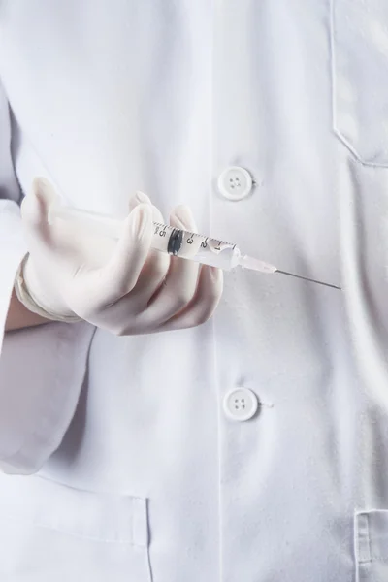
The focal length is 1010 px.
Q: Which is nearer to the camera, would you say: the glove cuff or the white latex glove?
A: the white latex glove
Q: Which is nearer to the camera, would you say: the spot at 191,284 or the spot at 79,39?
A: the spot at 191,284
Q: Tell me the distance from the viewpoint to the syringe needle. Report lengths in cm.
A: 52.0 cm
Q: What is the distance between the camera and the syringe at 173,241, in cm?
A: 48.4 cm
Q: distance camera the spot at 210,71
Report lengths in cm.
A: 53.0 cm
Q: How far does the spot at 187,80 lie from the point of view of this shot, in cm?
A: 54.8 cm
